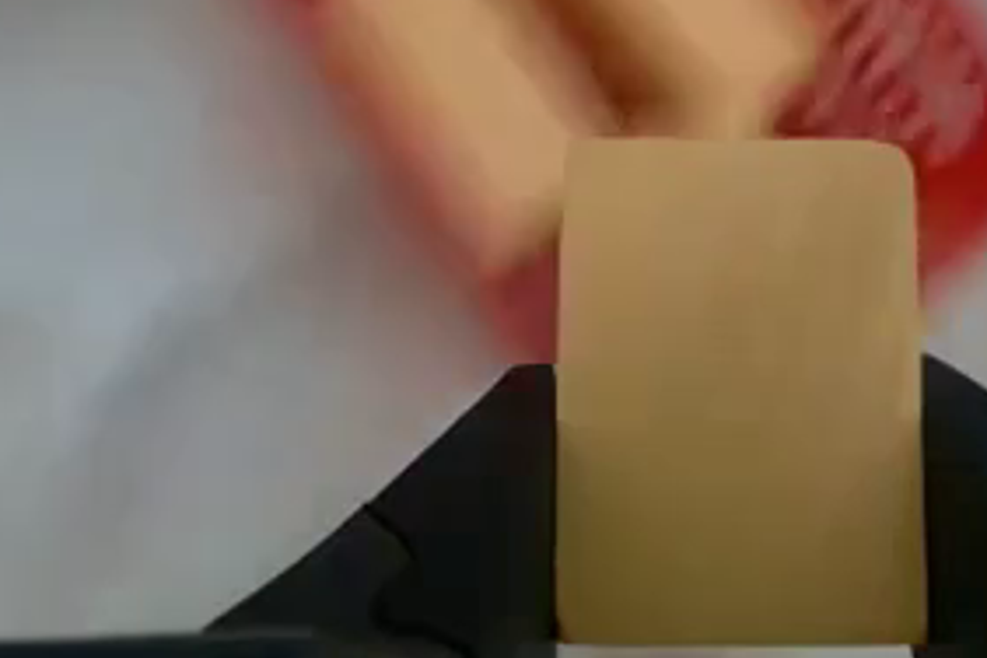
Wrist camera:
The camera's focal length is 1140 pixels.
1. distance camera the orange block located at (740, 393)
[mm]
about 92 millimeters
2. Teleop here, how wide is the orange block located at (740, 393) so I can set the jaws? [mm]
about 29 millimeters
